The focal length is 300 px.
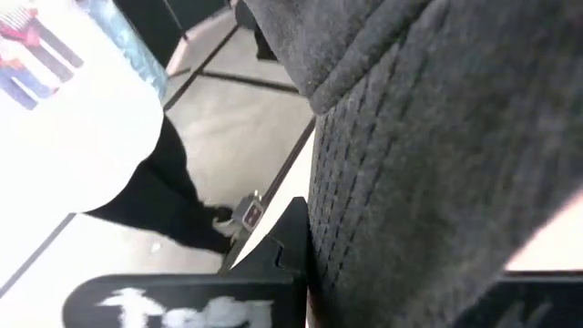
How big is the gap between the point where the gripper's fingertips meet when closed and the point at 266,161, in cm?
158.5

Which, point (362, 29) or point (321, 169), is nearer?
point (362, 29)

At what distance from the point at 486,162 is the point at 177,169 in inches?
44.01

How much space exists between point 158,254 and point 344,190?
1.760 meters

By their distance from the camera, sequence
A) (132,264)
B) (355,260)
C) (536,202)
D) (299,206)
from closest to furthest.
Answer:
(536,202) < (355,260) < (299,206) < (132,264)

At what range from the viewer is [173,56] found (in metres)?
2.633

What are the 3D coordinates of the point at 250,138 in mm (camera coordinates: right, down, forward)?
(-243, -147, 1830)

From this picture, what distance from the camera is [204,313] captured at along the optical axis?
3.6 cm

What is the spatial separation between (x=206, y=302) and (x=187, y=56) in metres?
2.901

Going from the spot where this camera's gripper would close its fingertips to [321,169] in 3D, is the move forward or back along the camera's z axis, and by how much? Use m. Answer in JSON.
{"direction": "back", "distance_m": 0.030}

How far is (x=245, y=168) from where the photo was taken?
170.5 cm

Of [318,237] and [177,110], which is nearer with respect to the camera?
[318,237]

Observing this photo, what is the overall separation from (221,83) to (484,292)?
2.349 meters

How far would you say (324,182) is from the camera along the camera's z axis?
0.075 m

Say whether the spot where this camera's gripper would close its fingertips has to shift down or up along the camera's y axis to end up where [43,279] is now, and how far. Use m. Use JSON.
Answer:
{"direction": "down", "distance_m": 0.653}

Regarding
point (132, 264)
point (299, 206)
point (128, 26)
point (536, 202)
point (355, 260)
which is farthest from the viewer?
point (128, 26)

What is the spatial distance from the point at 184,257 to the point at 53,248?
3.064 feet

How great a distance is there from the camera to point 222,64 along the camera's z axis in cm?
238.4

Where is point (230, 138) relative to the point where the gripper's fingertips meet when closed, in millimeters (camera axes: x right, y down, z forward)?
(-386, -164, 1765)

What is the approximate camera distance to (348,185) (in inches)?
2.49

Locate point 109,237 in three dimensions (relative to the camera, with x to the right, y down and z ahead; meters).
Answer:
(-1.063, 0.446, 1.740)

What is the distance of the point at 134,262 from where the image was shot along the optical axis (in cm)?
160.1

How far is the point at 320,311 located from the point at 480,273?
0.051m

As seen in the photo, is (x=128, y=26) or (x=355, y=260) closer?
(x=355, y=260)

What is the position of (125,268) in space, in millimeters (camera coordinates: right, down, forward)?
(-891, 577, 1595)

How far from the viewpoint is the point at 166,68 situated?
8.335ft

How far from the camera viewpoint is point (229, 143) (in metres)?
1.855
